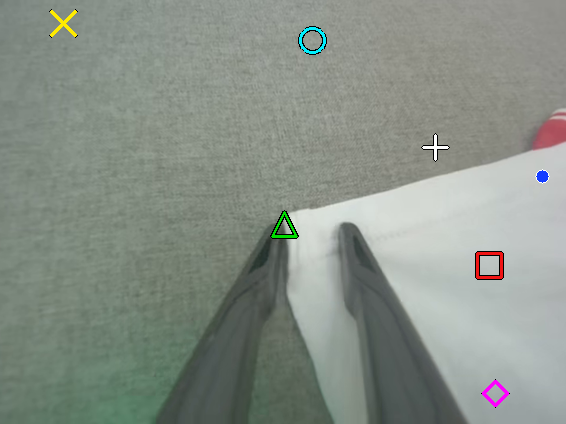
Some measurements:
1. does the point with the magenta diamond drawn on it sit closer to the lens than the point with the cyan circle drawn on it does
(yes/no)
yes
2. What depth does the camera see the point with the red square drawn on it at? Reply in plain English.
The point with the red square drawn on it sits 0.095 m from the camera.
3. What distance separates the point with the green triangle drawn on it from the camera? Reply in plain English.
Seen from the camera, the point with the green triangle drawn on it lies at a depth of 0.096 m.
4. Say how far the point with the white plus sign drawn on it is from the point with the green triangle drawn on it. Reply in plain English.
The point with the green triangle drawn on it lies at a distance from the point with the white plus sign drawn on it of about 0.070 m.
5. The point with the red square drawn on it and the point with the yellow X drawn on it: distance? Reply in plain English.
The point with the yellow X drawn on it lies at a distance from the point with the red square drawn on it of about 0.193 m.
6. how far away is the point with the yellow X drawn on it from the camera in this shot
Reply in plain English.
The distance between the camera and the point with the yellow X drawn on it comes out to 0.122 m.
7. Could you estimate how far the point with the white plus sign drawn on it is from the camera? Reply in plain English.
The estimated depth of the point with the white plus sign drawn on it from the camera is 0.112 m.
